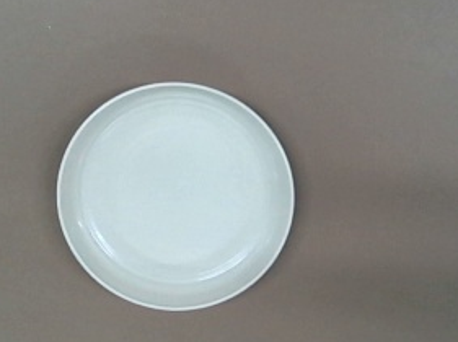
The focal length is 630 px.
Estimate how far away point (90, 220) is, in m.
0.55
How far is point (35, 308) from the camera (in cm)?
57.6
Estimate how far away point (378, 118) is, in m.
0.54
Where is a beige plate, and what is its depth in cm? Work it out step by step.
Location: (178, 197)
Edges: (57, 197), (294, 197)
Span in pixels = 294 − 57 = 237 px
Actual span ≈ 19.8 cm
Distance from the camera = focal length × actual span / span in pixels = 630 × 19.8 / 237 = 52.6 cm
